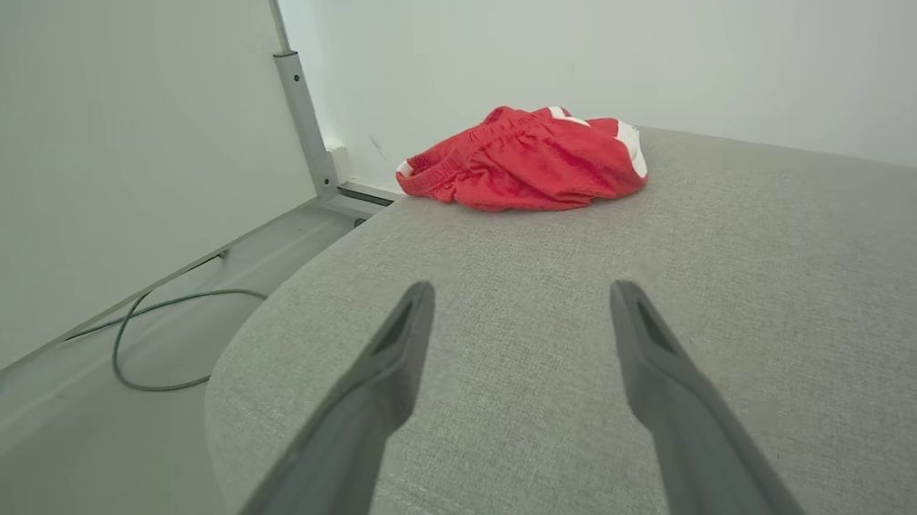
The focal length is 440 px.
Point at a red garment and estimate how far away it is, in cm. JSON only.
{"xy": [538, 161], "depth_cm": 33.8}
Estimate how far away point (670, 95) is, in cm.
65.7
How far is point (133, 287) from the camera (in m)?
0.729
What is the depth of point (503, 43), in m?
0.732
